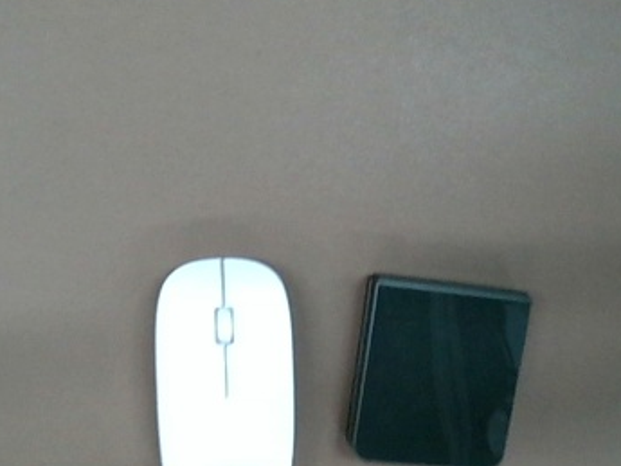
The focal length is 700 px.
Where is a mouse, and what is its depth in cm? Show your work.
Location: (224, 337)
Opposite edges: (157, 386), (292, 382)
Span in pixels = √((292 - 157)² + (386 - 382)²) = 135 px
Physical span ≈ 5.6 cm
Depth = focal length × physical span / span in pixels = 700 × 5.6 / 135 = 29.0 cm
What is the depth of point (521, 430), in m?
0.329
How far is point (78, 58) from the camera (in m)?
0.285
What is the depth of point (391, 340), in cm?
30.0
